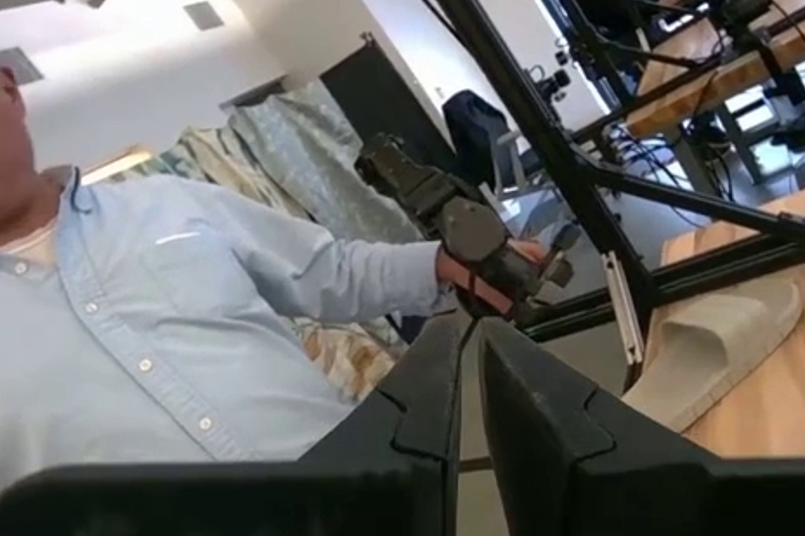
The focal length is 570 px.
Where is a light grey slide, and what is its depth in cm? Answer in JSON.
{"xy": [726, 332], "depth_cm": 56.8}
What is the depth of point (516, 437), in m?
0.078
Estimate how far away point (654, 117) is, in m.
1.633
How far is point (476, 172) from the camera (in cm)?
337.1
